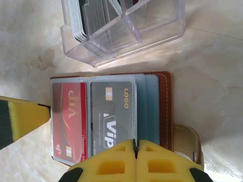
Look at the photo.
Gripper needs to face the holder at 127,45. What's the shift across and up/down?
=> 0.008 metres left / 0.040 metres up
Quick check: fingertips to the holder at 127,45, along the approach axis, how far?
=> about 0.077 metres
